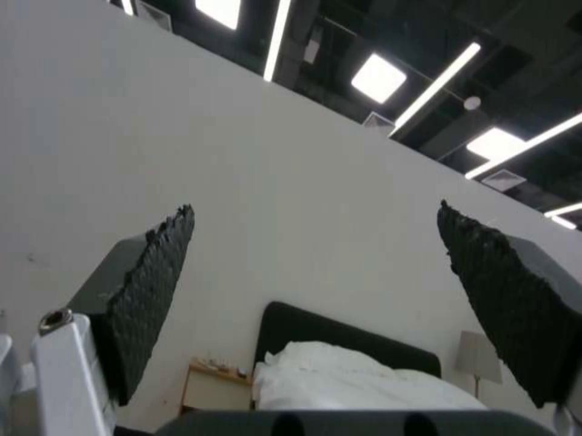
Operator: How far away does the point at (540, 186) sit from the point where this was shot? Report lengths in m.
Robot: 5.42 m
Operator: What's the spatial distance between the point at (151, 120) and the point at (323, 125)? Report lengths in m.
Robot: 1.33 m
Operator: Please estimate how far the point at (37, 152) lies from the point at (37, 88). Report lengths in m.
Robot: 0.34 m
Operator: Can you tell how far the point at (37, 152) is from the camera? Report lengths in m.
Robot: 1.92 m
